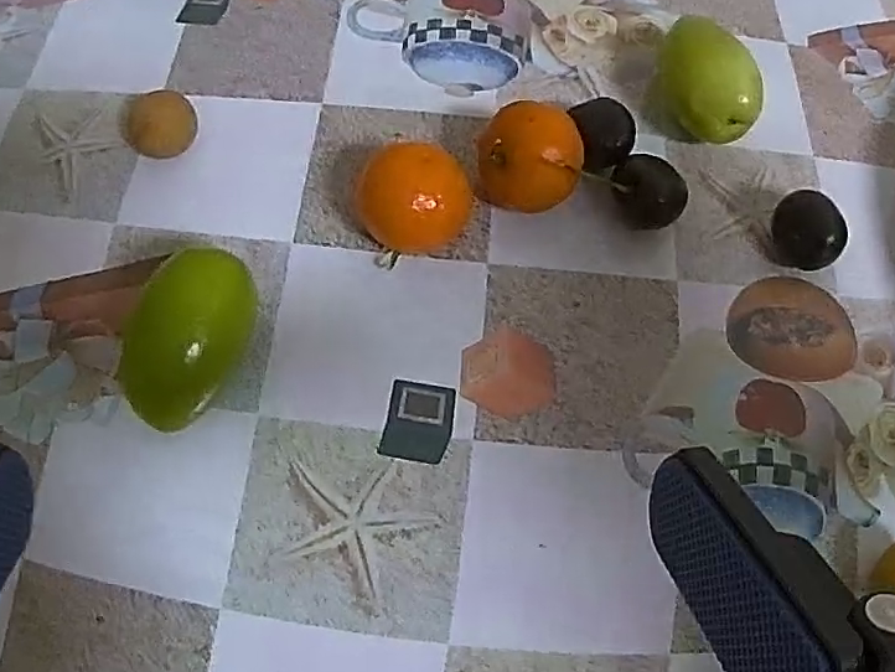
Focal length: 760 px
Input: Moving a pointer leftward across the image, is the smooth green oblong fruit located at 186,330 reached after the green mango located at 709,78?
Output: yes
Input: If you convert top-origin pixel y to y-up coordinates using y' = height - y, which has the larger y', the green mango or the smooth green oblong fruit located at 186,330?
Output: the green mango
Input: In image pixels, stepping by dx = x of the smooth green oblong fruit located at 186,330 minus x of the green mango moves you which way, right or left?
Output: left
